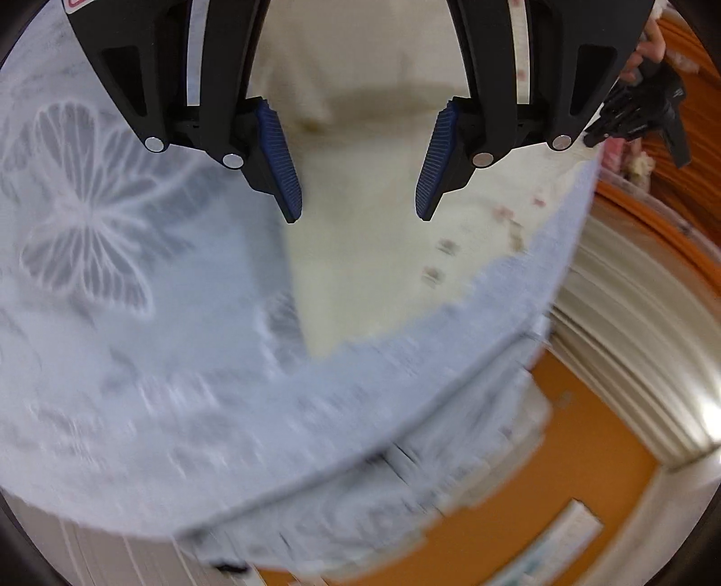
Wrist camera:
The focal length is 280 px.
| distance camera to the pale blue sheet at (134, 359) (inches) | 6.5 |
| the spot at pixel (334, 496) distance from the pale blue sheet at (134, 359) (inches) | 23.3 |
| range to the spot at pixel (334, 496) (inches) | 20.7 |
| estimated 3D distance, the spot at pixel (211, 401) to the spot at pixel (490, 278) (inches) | 17.6 |
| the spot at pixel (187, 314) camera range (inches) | 7.1 |
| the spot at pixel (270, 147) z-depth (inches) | 3.1 |
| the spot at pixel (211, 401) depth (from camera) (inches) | 9.5 |
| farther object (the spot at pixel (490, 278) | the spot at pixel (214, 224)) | spot at pixel (490, 278) |
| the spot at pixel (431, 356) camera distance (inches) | 18.9 |
